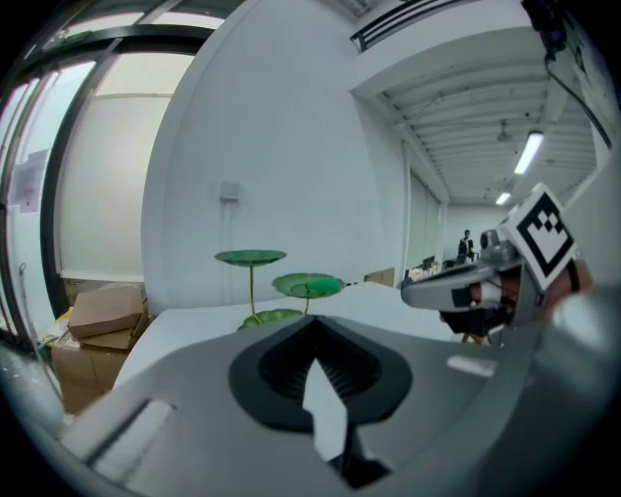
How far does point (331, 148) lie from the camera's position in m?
0.94

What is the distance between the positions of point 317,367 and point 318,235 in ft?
2.40

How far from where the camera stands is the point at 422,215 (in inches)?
114.25

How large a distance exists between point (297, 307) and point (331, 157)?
0.97m

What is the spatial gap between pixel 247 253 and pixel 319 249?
0.60m

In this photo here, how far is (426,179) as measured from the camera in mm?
2798

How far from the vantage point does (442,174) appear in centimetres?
273.9

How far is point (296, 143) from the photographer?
0.78 metres

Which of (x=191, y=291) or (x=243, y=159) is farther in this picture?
(x=243, y=159)

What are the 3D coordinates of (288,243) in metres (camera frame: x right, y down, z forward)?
(-0.122, -0.028, 0.830)

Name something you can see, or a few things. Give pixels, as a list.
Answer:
- stand (279,287)

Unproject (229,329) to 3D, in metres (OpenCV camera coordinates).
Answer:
(-0.267, 0.271, 0.434)

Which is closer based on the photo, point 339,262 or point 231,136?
point 231,136

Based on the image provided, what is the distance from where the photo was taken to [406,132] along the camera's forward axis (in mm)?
1517

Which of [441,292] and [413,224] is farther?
[413,224]

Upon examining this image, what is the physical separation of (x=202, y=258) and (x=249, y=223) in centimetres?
27.0

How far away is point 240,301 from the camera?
70.1 centimetres

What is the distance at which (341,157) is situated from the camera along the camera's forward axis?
1.00m
